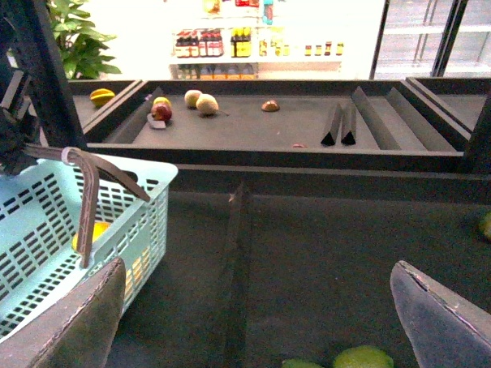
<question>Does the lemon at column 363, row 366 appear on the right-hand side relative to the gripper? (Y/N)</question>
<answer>Y</answer>
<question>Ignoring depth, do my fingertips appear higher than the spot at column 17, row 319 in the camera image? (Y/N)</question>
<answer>Y.</answer>
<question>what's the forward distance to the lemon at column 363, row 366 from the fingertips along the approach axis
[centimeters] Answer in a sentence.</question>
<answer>Moving straight along its axis, the tool tip reaches the level of the lemon at column 363, row 366 after 17.6 cm.</answer>
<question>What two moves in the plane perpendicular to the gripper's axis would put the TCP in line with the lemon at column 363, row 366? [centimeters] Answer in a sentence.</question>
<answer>The in-plane displacement from the gripper axis to the lemon at column 363, row 366 amounts to 16.4 cm right and 32.9 cm down.</answer>
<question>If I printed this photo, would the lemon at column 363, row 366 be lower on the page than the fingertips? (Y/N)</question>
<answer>Y.</answer>
